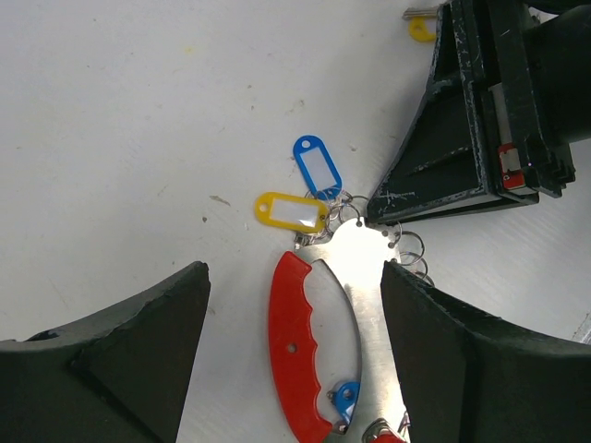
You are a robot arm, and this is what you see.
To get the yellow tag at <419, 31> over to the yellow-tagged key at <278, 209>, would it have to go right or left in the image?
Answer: left
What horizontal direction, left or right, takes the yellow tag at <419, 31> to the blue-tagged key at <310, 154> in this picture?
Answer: left
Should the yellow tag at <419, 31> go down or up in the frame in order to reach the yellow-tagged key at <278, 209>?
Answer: down
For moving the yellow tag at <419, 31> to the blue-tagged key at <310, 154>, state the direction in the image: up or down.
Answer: down
